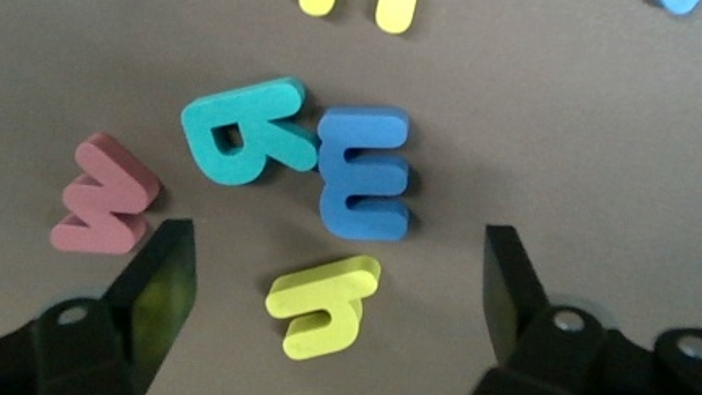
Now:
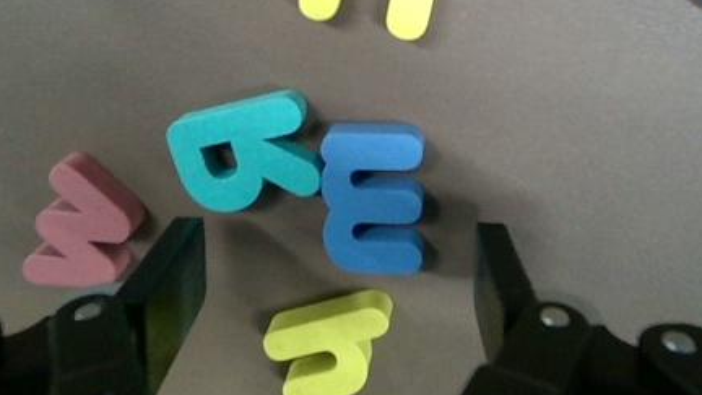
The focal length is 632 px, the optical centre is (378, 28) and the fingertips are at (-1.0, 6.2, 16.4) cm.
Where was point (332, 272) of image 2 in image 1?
[327, 238]
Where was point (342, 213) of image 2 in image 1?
[336, 186]
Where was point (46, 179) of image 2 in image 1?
[72, 157]
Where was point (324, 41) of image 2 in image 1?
[320, 34]
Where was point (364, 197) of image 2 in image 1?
[356, 172]
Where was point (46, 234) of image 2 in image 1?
[72, 206]
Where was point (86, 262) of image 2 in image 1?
[108, 231]
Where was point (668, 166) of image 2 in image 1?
[623, 145]
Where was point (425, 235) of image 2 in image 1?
[410, 206]
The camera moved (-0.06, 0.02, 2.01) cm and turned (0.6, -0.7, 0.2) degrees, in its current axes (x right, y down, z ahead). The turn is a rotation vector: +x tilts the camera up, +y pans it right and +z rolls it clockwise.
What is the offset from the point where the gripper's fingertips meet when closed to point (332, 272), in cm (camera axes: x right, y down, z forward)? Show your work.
In image 1: (327, 238)
Lens distortion: small
Without the rotation = (327, 238) rotated by (-0.6, 0.7, -0.2) degrees = (335, 245)
Parallax in y = 245 − 272 = -27 px
Pixels from centre = 245 − 28 = 217 px
Depth = (focal length × move down − pixels from centre × move ahead) / parallax = (632 × 0.02 − 217 × 2.01) / (-27) = (12.64 − 436.17) / (-27) = -423.53 / (-27) = 15.7 cm
Right of the camera = (x − centre x) × depth / focal length = (332 − 378) × 15.7 / 632 = -1.1 cm
Down from the camera = (y − centre y) × depth / focal length = (272 − 28) × 15.7 / 632 = 6.1 cm
Offset = (right, down, depth) − fingertips = (-1.1, 6.1, 15.7) − (-1.0, 6.2, 16.4) = (-0.1, -0.1, -0.7) cm
Between the fingers? yes
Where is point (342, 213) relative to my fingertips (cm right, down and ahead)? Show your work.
In image 1: (336, 186)
Lens distortion: small
Without the rotation = (336, 186) rotated by (-0.6, 0.7, -0.2) degrees = (344, 193)
Parallax in y = 193 − 213 = -20 px
Pixels from centre = 193 − 28 = 165 px
Depth = (focal length × move down − pixels from centre × move ahead) / parallax = (632 × 0.02 − 165 × 2.01) / (-20) = (12.64 − 331.65) / (-20) = -319.01 / (-20) = 16.0 cm
Right of the camera = (x − centre x) × depth / focal length = (342 − 378) × 16.0 / 632 = -0.9 cm
Down from the camera = (y − centre y) × depth / focal length = (213 − 28) × 16.0 / 632 = 4.7 cm
Offset = (right, down, depth) − fingertips = (-0.9, 4.7, 16.0) − (-1.0, 6.2, 16.4) = (0.1, -1.5, -0.4) cm
Between the fingers? maybe
